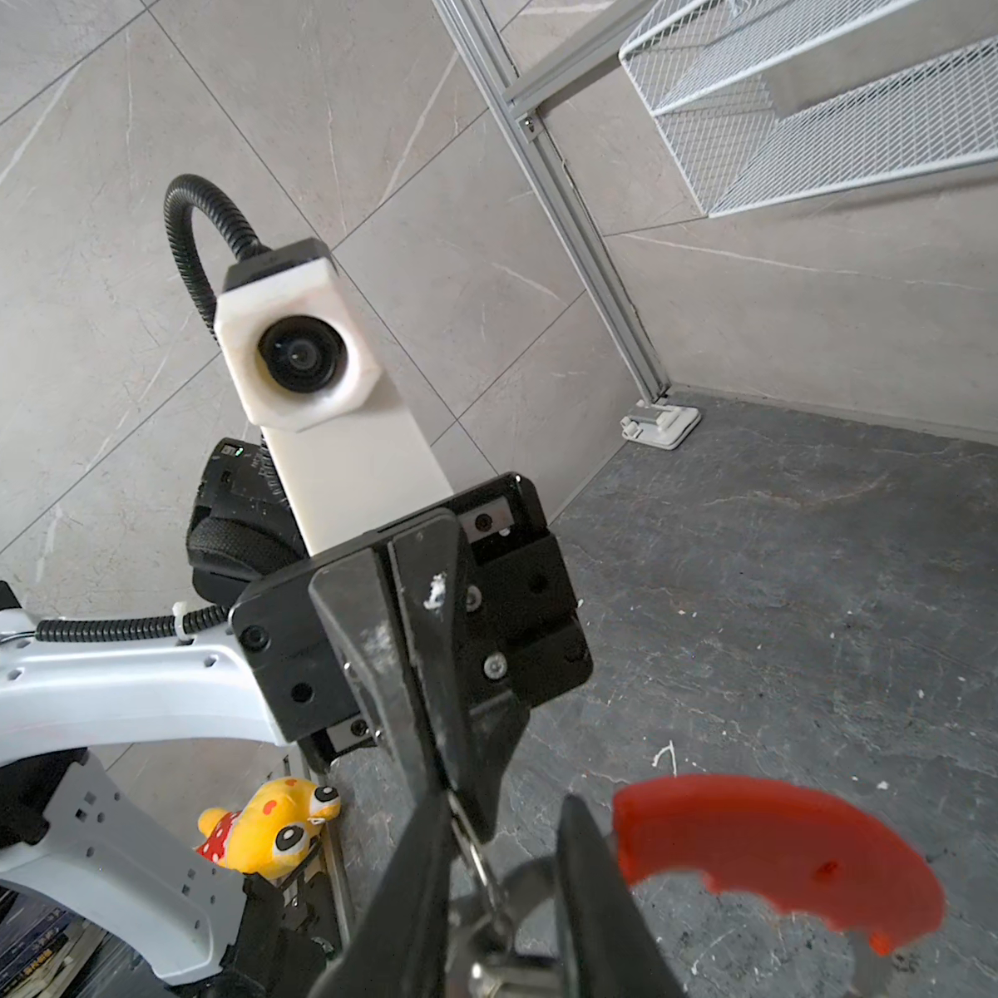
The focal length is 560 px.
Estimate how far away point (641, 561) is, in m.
0.647
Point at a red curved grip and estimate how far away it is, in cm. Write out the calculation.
Pixel: (749, 840)
Edges: (766, 899), (798, 787)
Apparent size = sqrt((798 - 766)^2 + (899 - 787)^2) = 116 px
Actual size: about 2.1 cm
Distance from the camera = focal length * actual size / apparent size = 560 * 2.1 / 116 = 10.1 cm
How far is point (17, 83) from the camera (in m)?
0.518
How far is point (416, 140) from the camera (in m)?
0.674
